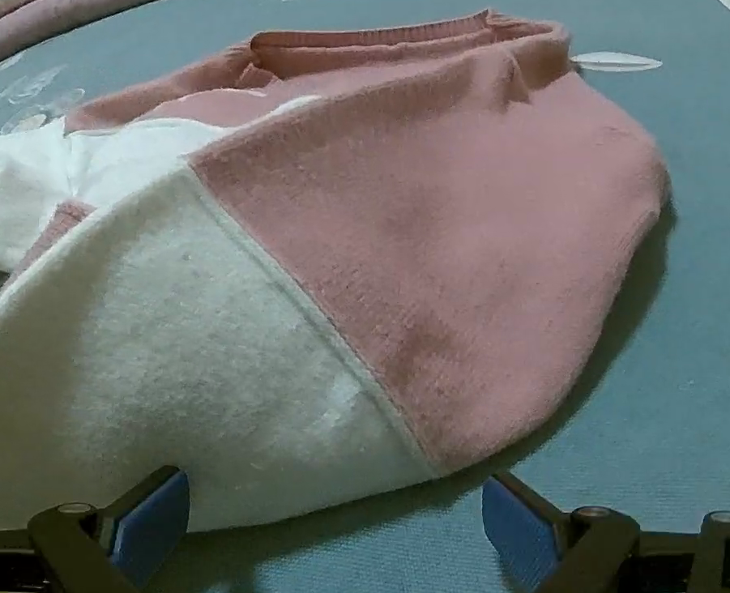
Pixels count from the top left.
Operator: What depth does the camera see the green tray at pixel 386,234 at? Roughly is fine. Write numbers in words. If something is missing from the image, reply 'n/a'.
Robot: n/a
